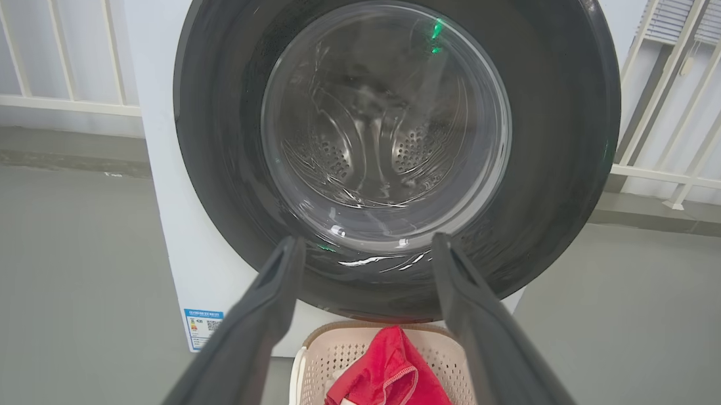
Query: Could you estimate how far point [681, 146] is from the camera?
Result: 1.337m
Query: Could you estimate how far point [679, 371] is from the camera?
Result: 0.755m
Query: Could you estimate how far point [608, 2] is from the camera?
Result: 0.333m
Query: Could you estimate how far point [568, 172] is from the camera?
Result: 0.396m
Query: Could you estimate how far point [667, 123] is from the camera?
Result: 1.299m
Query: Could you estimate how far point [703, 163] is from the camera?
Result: 1.338m
